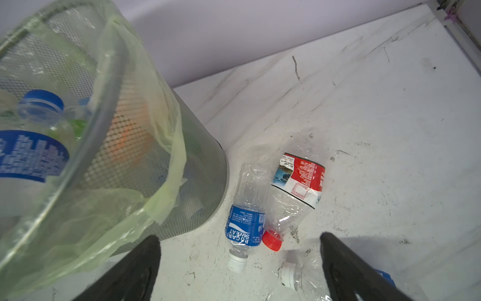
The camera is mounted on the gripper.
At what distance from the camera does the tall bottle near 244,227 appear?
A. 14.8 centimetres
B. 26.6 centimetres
B.
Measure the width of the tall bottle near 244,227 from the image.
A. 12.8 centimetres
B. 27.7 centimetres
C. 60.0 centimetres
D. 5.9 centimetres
D.
